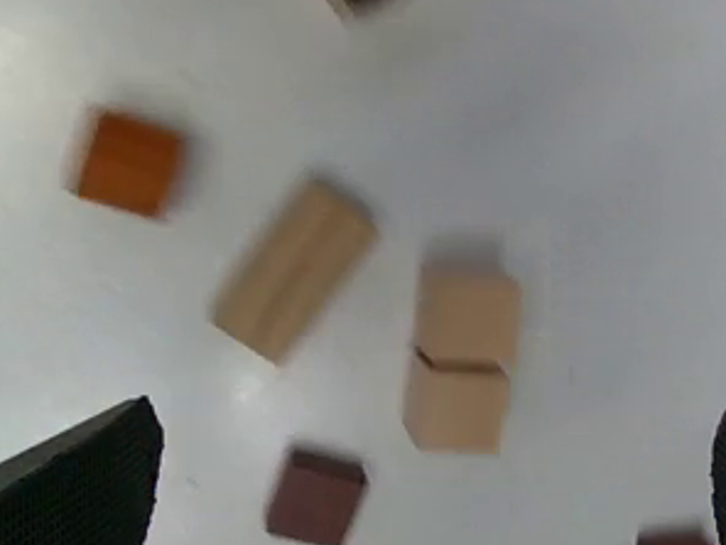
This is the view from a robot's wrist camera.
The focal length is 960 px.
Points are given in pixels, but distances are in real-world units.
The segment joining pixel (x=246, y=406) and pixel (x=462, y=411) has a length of 0.081 metres.
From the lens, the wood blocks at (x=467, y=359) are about 0.345 metres away.
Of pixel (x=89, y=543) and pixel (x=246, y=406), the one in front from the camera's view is pixel (x=89, y=543).
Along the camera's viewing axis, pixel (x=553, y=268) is 0.374 metres out.
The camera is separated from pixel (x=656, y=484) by 0.399 metres.
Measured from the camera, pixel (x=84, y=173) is 0.319 metres away.
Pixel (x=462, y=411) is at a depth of 0.347 metres.
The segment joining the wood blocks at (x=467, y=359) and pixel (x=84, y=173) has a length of 0.144 metres.
